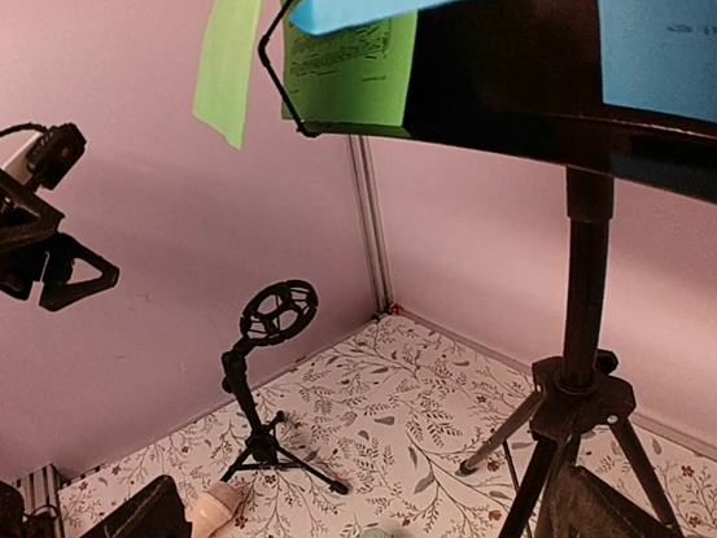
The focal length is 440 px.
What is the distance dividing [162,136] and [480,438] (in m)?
0.625

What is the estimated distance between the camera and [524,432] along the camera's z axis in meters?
0.533

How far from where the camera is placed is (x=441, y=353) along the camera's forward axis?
72.9cm

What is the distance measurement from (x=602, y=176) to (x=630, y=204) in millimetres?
356

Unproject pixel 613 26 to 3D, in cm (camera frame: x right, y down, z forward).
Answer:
(7.1, -6.8, 9.6)

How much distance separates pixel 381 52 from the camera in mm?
199

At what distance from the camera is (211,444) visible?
611mm

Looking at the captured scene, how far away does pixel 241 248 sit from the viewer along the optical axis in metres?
0.728

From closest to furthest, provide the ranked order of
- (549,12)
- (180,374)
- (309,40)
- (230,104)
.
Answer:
(549,12), (230,104), (309,40), (180,374)

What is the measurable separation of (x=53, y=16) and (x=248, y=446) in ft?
2.113

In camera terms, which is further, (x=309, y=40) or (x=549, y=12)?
(x=309, y=40)

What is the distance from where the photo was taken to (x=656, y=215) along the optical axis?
1.378ft

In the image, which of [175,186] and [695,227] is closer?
[695,227]

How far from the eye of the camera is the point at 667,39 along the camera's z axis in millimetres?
83

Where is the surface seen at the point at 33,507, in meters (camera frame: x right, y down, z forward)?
(-0.514, 0.371, 0.492)

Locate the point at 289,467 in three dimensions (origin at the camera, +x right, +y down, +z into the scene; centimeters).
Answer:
(-8.8, 25.2, 52.0)

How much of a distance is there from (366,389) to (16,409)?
1.914 ft

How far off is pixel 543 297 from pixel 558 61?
533mm

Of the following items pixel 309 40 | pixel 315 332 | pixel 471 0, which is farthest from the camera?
pixel 315 332

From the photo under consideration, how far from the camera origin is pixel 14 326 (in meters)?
0.522

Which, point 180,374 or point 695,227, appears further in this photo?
point 180,374

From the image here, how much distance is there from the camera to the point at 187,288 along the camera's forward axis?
0.687 m

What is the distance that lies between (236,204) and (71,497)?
1.793ft
